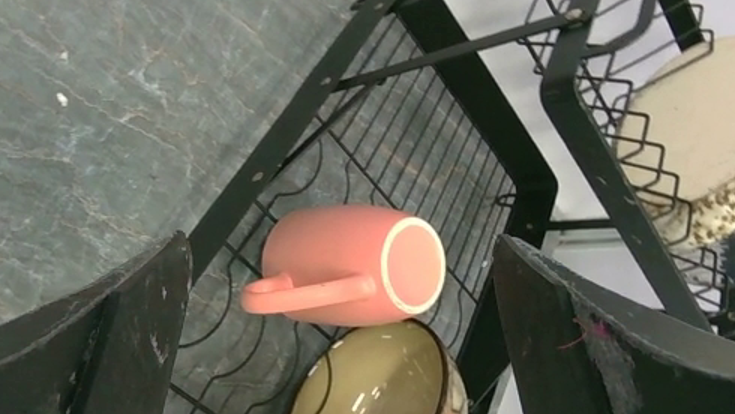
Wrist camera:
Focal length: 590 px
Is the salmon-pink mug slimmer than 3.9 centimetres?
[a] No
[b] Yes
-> a
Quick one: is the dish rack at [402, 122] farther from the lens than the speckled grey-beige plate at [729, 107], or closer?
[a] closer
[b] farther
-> b
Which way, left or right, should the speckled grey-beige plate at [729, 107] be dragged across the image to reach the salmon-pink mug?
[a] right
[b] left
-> b
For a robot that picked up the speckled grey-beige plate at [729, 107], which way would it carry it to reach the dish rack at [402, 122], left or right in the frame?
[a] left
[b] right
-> a
